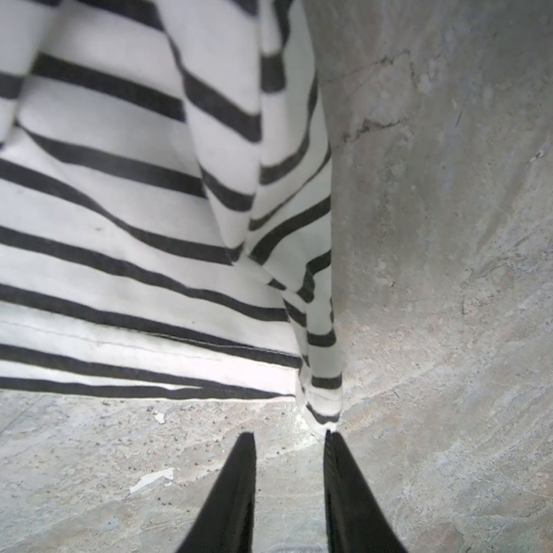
the striped cloth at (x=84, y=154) forward offset from the jaw tips along the tool axis = 3.1 cm
the striped cloth offset left or right of the gripper = 5.6 cm to the left
